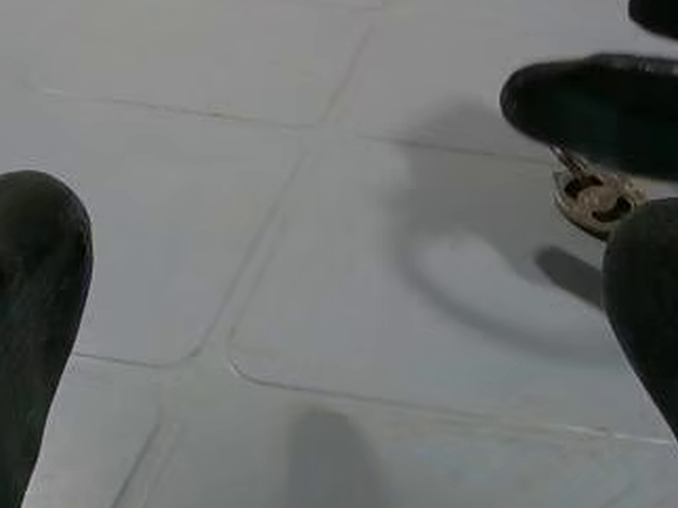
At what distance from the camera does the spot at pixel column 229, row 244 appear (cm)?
Looks like 21.3 cm.
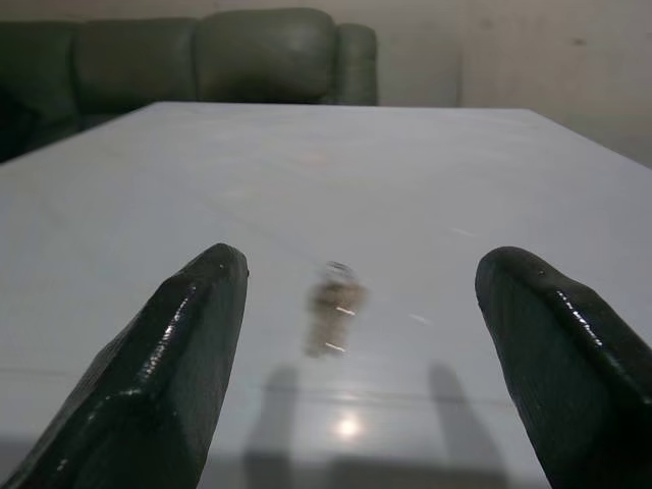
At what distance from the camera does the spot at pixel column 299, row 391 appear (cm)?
Looks like 20.1 cm.
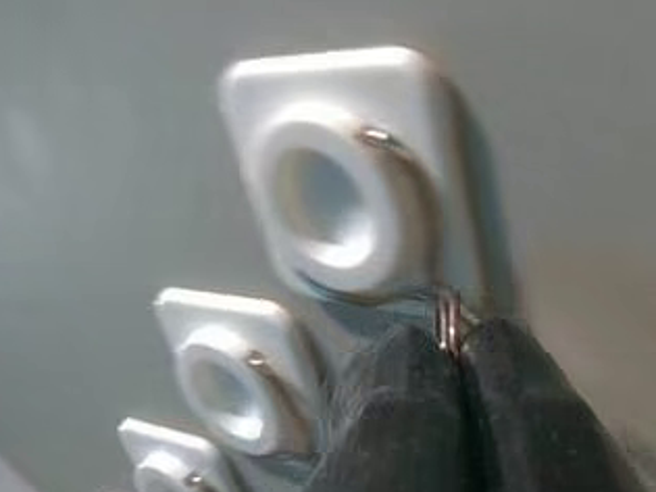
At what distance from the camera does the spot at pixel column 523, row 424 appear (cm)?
Looks like 7.2 cm.
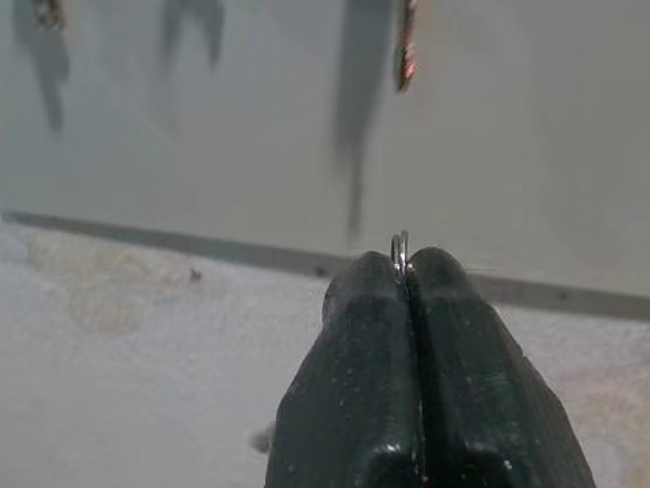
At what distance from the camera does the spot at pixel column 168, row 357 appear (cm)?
Looks like 25.1 cm.
